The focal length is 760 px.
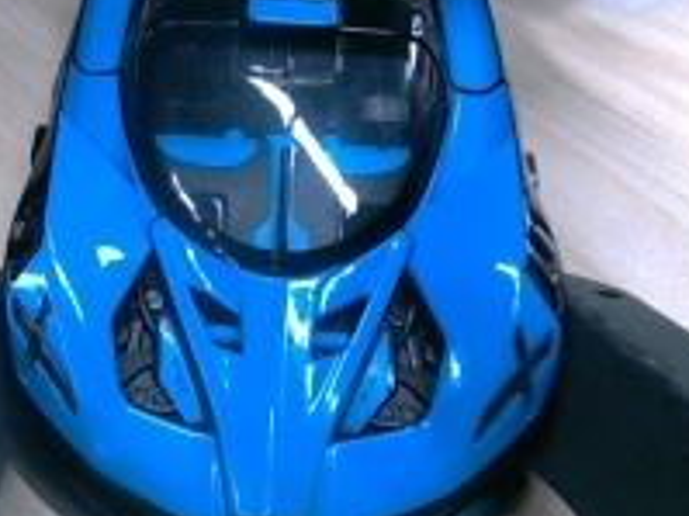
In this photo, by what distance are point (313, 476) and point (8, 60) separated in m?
0.103

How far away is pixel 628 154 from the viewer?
14.2cm

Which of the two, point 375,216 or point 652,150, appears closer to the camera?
point 375,216

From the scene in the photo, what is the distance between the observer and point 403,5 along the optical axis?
3.66 inches

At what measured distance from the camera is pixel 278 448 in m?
0.073

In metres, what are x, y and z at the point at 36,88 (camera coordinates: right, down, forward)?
(-0.056, -0.031, 0.131)

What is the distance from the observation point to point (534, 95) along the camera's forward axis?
14.7cm

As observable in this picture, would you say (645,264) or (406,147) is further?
(645,264)

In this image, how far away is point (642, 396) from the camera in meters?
0.076

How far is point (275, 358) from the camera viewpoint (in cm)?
7.5

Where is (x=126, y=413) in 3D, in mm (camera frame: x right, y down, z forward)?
(-22, 16, 72)

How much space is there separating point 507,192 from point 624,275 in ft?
0.164

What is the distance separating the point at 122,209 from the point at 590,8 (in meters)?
0.117

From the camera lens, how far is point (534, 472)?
3.91 inches

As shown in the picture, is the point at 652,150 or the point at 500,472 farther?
the point at 652,150

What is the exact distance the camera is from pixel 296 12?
0.290ft

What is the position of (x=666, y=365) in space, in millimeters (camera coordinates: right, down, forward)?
(28, 10, 74)

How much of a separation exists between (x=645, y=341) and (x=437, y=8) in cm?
4.8

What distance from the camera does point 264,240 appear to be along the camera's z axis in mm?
80
